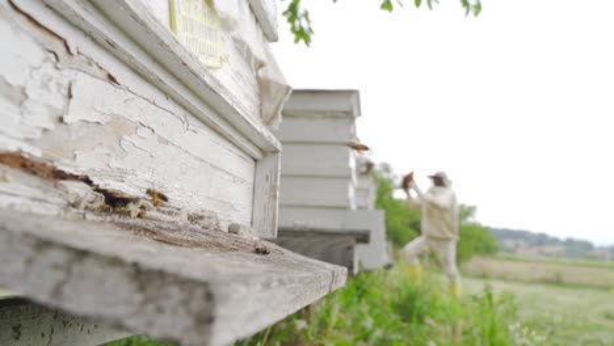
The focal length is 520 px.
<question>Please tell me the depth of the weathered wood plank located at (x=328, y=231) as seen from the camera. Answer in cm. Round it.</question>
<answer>317 centimeters, roughly.</answer>
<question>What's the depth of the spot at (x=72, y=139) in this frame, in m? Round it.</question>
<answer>1.41 meters.</answer>
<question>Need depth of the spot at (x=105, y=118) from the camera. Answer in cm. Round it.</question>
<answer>I'd estimate 148 centimeters.</answer>
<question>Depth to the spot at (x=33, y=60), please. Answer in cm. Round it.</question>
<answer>Close to 135 centimeters.</answer>
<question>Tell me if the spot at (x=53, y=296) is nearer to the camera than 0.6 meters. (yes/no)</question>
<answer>No.</answer>
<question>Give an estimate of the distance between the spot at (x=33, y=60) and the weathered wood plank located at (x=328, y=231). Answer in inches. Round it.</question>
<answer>Approximately 83 inches.</answer>
